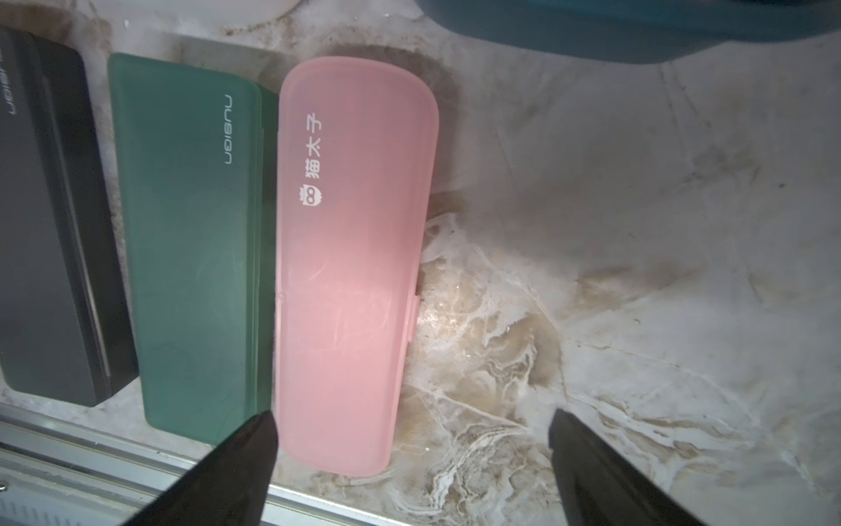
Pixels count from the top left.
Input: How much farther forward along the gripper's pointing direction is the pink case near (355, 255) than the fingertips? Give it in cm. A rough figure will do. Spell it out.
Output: seven centimetres
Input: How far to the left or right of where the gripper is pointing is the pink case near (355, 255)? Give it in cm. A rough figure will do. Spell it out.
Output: left: three centimetres
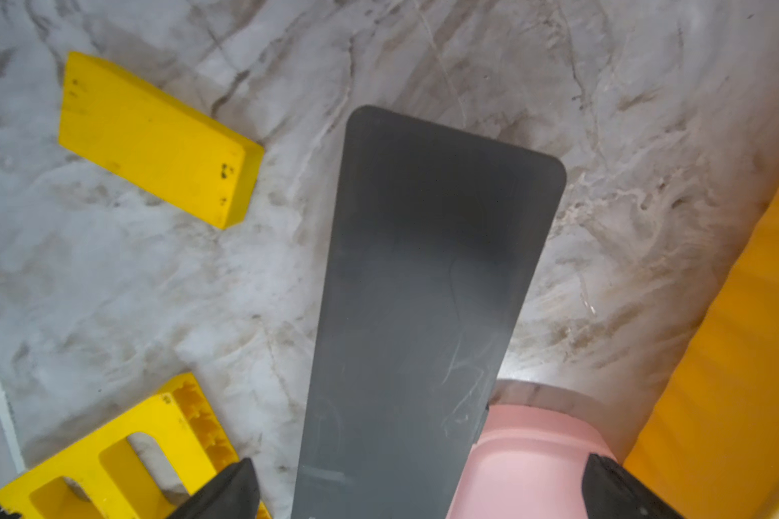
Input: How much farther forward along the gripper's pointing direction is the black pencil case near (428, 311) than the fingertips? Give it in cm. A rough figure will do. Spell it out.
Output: four centimetres
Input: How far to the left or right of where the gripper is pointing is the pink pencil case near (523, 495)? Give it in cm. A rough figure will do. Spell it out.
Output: right: five centimetres
